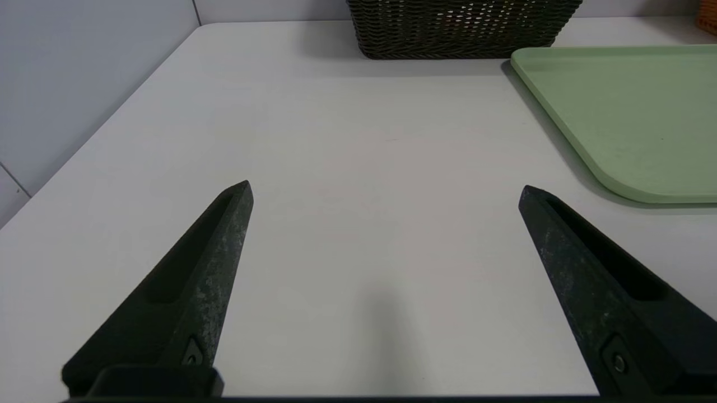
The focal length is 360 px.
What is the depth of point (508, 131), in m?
0.322
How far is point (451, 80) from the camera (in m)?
0.400
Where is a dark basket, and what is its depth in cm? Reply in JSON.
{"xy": [406, 28], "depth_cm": 41.3}
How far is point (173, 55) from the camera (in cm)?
47.7
